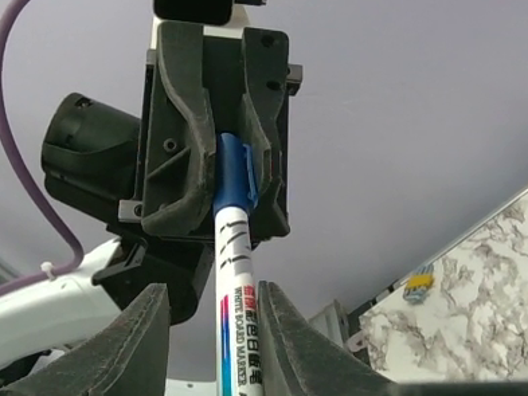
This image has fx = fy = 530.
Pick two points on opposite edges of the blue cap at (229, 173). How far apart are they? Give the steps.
True size ~ 1.3 cm
Edges: (216, 173), (253, 173)
Size in the image = 253 - 216 = 37 px
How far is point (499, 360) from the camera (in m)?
0.482
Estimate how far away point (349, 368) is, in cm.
8.3
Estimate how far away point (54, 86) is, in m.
0.644
